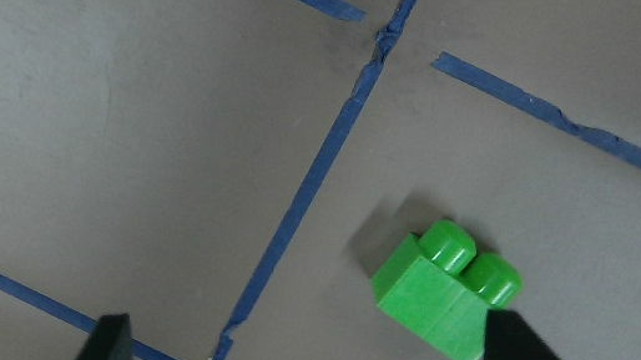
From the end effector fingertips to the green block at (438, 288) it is 17 cm.
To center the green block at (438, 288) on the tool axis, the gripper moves 8 cm to the right and 5 cm down.
